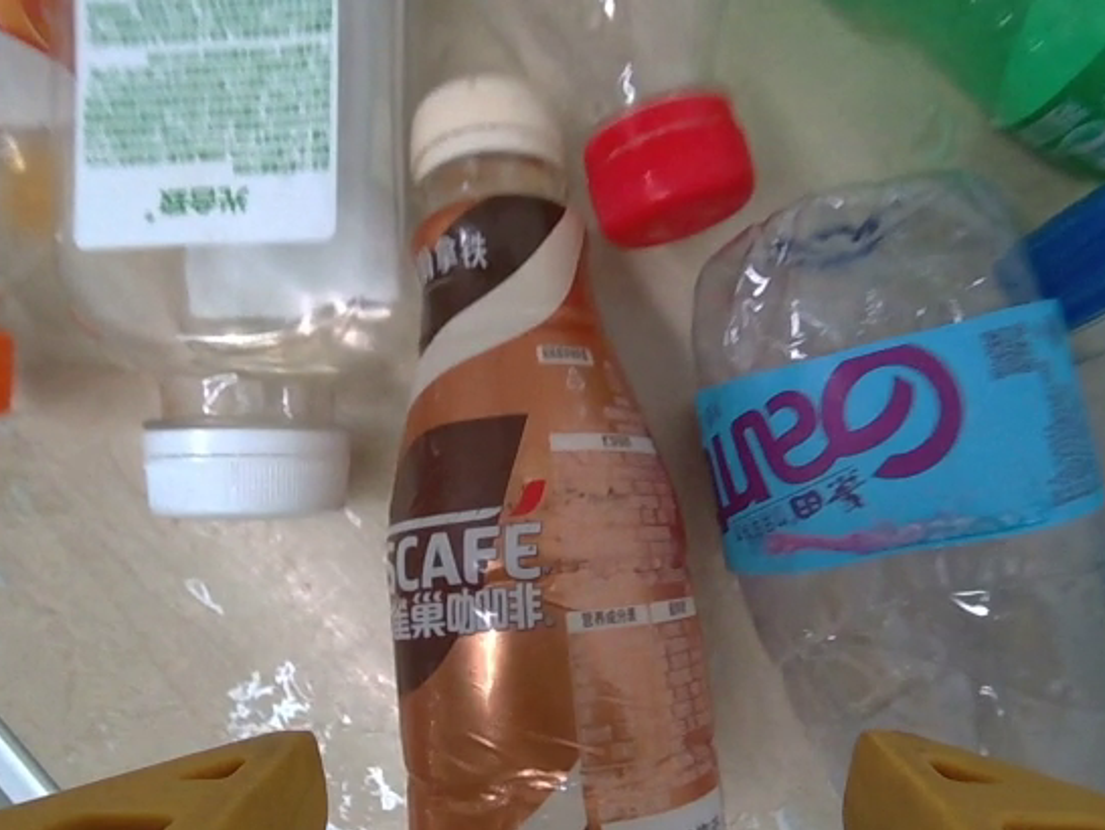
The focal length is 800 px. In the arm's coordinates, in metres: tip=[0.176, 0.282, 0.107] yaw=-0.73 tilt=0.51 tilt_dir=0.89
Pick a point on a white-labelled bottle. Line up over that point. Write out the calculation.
White-labelled bottle: at (221, 162)
Going straight down, the gripper lands at: (593, 700)
Error right in the picture ≈ -0.071 m
Error up in the picture ≈ 0.097 m
Picture right, in the arm's axes = (cos(yaw), sin(yaw)) = (cos(-0.73), sin(-0.73)) = (0.745, -0.667)
Picture up, in the arm's axes = (-sin(yaw), cos(yaw)) = (0.667, 0.745)
Move = error right * picture right + error up * picture up = -0.071 * (0.745, -0.667) + 0.097 * (0.667, 0.745) = (0.012, 0.120) m
Target = tip + move = (0.176, 0.282) + (0.012, 0.120) = (0.188, 0.402) m
Length of the move = sqrt(0.012^2 + 0.120^2) = 0.121 m
Lined up already (within 0.02 m)? 0.121 >= 0.02, so no
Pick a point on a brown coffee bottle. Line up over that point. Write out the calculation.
Brown coffee bottle: at (545, 669)
Going straight down, the gripper lands at: (593, 700)
Error right in the picture ≈ -0.008 m
Error up in the picture ≈ 0.005 m
Picture right, in the arm's axes = (cos(yaw), sin(yaw)) = (cos(-0.73), sin(-0.73)) = (0.745, -0.667)
Picture up, in the arm's axes = (-sin(yaw), cos(yaw)) = (0.667, 0.745)
Move = error right * picture right + error up * picture up = -0.008 * (0.745, -0.667) + 0.005 * (0.667, 0.745) = (-0.003, 0.009) m
Target = tip + move = (0.176, 0.282) + (-0.003, 0.009) = (0.173, 0.291) m
Length of the move = sqrt((-0.003)^2 + 0.009^2) = 0.009 m
Lined up already (within 0.02 m)? 0.009 < 0.02, so yes
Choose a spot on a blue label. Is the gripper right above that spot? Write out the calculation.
Blue label: at (889, 466)
Going straight down, the gripper lands at: (593, 700)
Error right in the picture ≈ 0.049 m
Error up in the picture ≈ 0.038 m
Picture right, in the arm's axes = (cos(yaw), sin(yaw)) = (cos(-0.73), sin(-0.73)) = (0.745, -0.667)
Picture up, in the arm's axes = (-sin(yaw), cos(yaw)) = (0.667, 0.745)
Move = error right * picture right + error up * picture up = 0.049 * (0.745, -0.667) + 0.038 * (0.667, 0.745) = (0.062, -0.004) m
Target = tip + move = (0.176, 0.282) + (0.062, -0.004) = (0.238, 0.278) m
Length of the move = sqrt(0.062^2 + (-0.004)^2) = 0.062 m
Lined up (within 0.02 m)? 0.062 >= 0.02, so no
